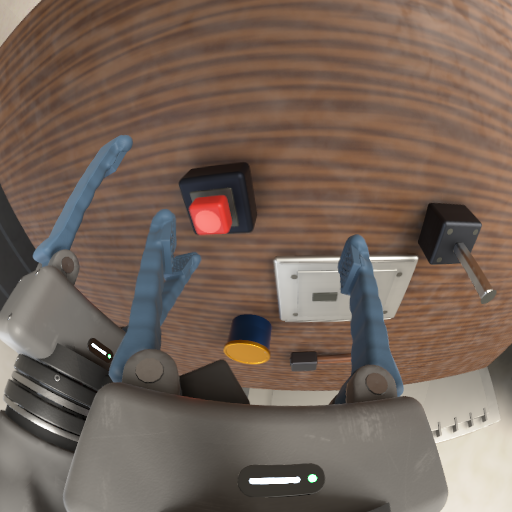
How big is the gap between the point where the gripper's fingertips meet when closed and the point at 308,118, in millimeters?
187

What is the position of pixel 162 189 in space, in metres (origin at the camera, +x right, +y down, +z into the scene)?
(-0.148, -0.105, 0.351)

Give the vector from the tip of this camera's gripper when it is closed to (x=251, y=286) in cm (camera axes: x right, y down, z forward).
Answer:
(-1.3, 7.2, 29.2)

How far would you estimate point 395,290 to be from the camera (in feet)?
1.32

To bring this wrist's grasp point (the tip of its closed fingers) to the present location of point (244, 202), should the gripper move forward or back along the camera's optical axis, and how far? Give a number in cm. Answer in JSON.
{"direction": "forward", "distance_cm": 11.9}

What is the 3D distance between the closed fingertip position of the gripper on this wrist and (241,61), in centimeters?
22.3

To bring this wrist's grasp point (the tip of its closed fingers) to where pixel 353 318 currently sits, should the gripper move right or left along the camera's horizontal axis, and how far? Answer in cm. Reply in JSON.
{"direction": "right", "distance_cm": 5.0}

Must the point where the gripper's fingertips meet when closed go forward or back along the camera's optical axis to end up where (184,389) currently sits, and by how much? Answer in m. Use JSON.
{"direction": "back", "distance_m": 0.099}

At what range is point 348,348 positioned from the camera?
0.58 metres

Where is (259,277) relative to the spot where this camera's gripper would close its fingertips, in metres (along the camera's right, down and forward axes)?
(0.003, 0.053, 0.272)

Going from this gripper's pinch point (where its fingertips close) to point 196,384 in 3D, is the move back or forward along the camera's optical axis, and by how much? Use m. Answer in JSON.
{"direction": "back", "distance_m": 0.097}

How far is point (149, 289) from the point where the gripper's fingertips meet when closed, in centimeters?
9.6

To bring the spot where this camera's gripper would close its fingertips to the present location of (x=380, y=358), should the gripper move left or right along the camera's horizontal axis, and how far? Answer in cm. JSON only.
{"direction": "right", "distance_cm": 4.6}

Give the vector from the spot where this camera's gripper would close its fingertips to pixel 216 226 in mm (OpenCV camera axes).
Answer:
(-51, -23, 107)

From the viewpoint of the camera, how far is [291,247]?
393 mm

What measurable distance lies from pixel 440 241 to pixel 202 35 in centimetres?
41.3

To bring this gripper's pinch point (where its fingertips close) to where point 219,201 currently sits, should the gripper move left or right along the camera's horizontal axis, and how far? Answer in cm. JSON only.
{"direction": "left", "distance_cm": 4.6}

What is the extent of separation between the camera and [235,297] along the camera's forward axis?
49.8 centimetres

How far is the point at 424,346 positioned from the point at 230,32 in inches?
32.66

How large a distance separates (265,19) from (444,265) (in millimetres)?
491
